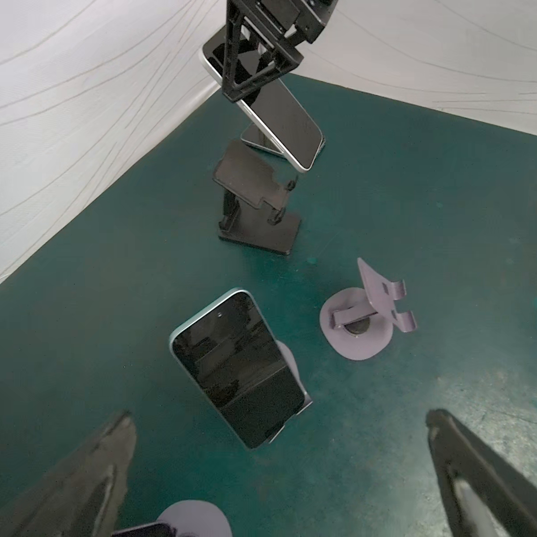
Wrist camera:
<question>Side offset from my fingertips to the empty black phone stand at (x=255, y=205)? (in cm)</question>
<answer>Left by 2.5 cm</answer>
<question>Forward gap along the gripper's axis between gripper tips and the empty black phone stand at (x=255, y=205)? (in cm)</question>
<answer>29.1 cm</answer>
